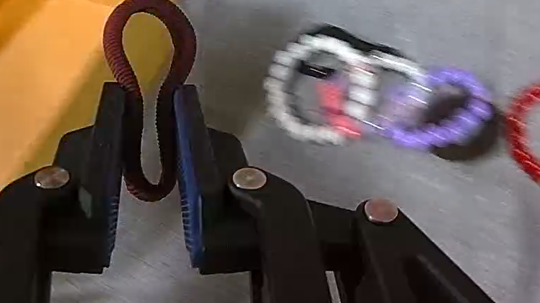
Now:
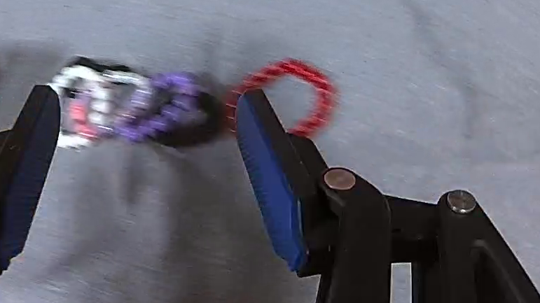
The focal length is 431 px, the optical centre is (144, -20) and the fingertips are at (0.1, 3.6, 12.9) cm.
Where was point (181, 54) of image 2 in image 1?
[448, 45]
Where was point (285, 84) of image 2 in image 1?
out of view
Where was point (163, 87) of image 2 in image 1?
[441, 85]
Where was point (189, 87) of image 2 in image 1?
[480, 90]
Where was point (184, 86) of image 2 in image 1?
[475, 88]
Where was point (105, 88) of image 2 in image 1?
[368, 72]
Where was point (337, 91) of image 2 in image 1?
out of view
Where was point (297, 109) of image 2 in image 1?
out of view
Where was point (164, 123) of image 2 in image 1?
[457, 130]
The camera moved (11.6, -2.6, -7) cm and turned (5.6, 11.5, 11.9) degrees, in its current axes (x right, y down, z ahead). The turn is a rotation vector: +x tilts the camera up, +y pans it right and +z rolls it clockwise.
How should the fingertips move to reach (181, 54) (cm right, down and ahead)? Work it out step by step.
Same point in image 1: (448, 45)
Lens distortion: too large to triangulate
Depth ≈ 30.4 cm
Right of the camera = (x - centre x) × depth / focal length = (181 - 144) × 30.4 / 431 = 2.6 cm
Down from the camera = (y - centre y) × depth / focal length = (54 - (-20)) × 30.4 / 431 = 5.2 cm
Offset = (right, down, depth) - fingertips = (2.6, 5.2, 30.4) - (0.1, 3.6, 12.9) = (2.5, 1.6, 17.5) cm
Between the fingers? no
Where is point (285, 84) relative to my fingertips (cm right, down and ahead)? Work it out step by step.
Same point in image 1: out of view, so can't triangulate
Depth ≈ 25.3 cm
Right of the camera ≈ 8.8 cm
Down from the camera ≈ 6.5 cm
Offset = (right, down, depth) - fingertips = (8.8, 6.5, 25.3) - (0.1, 3.6, 12.9) = (8.7, 2.9, 12.4) cm
Between the fingers? no
